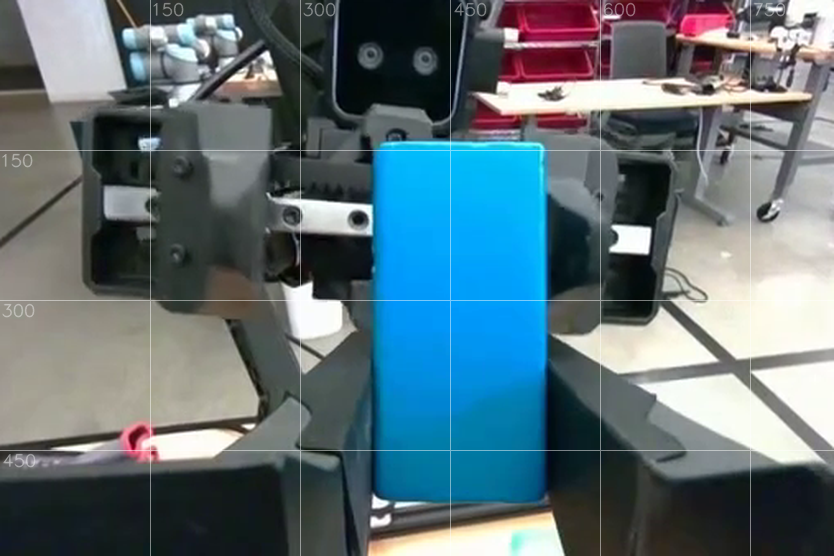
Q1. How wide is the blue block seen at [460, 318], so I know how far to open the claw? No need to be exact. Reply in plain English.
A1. Maybe 3 cm.

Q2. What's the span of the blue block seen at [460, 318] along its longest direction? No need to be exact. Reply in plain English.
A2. It's 6 cm long.

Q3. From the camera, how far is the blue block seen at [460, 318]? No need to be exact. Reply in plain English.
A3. Roughly 9 cm from the viewpoint.

